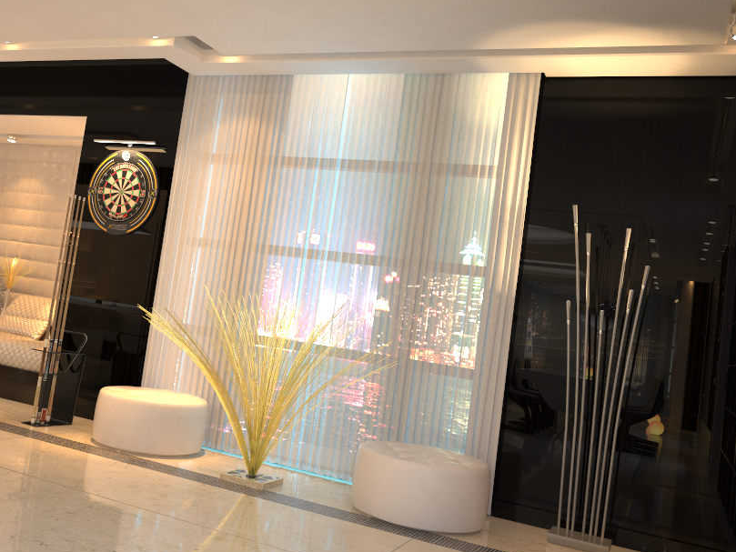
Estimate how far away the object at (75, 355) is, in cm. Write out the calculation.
Edges: (65, 330), (67, 370)
True size ≈ 28.8 cm
Size in pixels = √((67 − 65)² + (370 − 330)²) = 40 px
Focal length ≈ 810 px
Distance from the camera = focal length × true size ÷ size in pixels = 810 × 28.8 ÷ 40 = 583.2 cm
